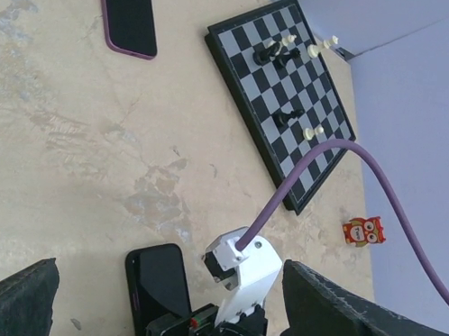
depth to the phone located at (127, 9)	46.4 centimeters
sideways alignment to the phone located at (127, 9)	6.7 centimeters left
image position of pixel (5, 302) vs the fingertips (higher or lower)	lower
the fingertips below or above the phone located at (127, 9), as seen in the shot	below
